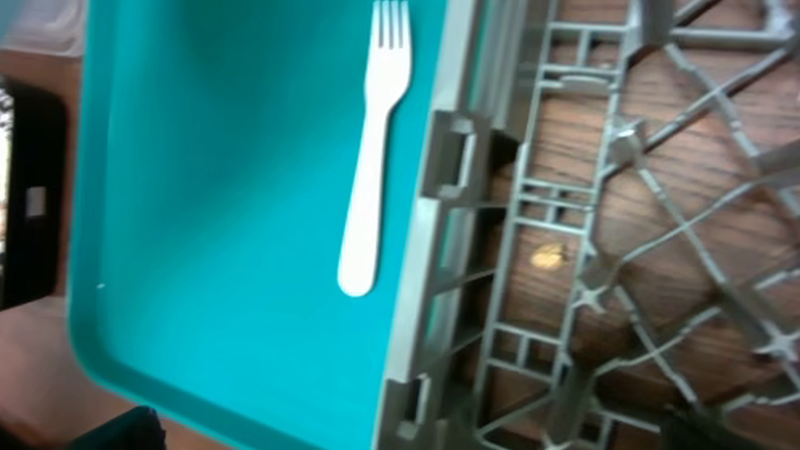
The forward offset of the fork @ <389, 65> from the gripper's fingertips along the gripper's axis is 22.2 centimeters.
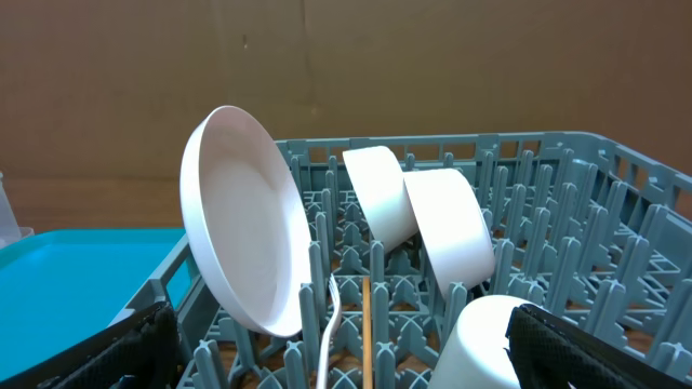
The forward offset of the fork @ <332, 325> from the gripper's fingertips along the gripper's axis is 13.2 centimeters.
